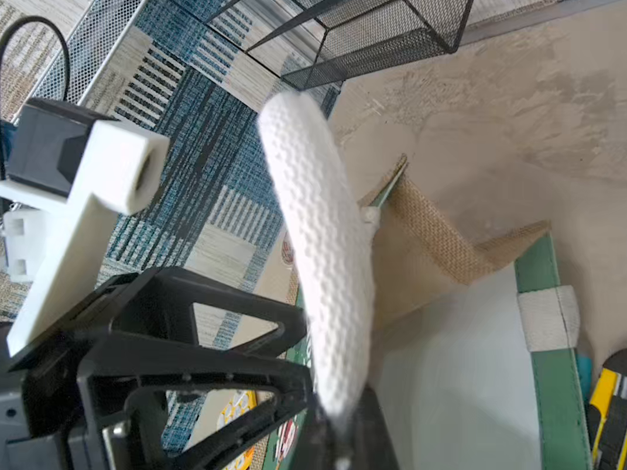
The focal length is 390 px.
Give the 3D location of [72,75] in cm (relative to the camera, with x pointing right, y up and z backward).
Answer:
(-34.0, 21.3, -56.4)

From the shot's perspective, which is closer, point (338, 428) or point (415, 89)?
point (338, 428)

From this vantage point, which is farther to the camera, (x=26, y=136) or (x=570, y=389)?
(x=570, y=389)

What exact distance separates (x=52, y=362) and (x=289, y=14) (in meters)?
0.65

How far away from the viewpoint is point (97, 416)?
15.2 cm

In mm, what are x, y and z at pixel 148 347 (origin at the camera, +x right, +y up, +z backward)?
(-63, -39, -163)

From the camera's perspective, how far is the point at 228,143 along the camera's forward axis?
2.371 feet

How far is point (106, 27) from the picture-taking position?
0.57 m

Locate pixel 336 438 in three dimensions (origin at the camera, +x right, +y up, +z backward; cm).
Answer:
(0.5, -3.6, -8.0)

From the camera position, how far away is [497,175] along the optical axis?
39.3 cm

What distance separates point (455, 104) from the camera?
18.88 inches

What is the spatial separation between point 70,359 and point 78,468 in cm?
3.6

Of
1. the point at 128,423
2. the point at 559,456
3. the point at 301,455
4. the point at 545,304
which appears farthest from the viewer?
the point at 545,304

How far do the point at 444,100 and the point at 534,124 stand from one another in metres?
0.15

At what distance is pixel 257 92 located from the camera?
735 millimetres

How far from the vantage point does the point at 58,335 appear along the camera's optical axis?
171mm

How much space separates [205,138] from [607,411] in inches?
25.40

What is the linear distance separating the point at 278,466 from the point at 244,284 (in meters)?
0.38

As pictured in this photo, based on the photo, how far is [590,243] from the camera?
300mm

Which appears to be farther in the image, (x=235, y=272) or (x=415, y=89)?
(x=235, y=272)

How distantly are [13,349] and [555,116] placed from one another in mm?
430

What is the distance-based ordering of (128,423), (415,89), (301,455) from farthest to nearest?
(415,89), (128,423), (301,455)

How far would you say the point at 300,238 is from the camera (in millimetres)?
79
